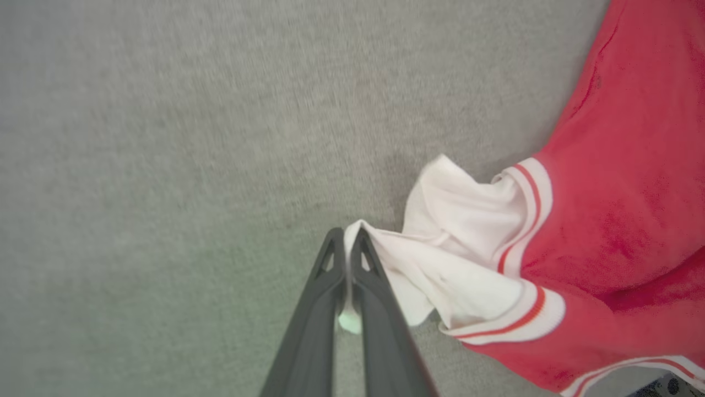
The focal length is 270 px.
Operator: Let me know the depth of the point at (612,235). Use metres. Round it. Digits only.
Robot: 0.14
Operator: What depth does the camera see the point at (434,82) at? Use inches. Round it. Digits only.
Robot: 6
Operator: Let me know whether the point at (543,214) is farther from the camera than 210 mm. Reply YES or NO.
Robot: NO.
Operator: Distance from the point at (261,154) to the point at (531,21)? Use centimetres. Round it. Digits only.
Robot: 17
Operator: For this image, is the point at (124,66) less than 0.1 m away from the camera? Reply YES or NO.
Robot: NO.
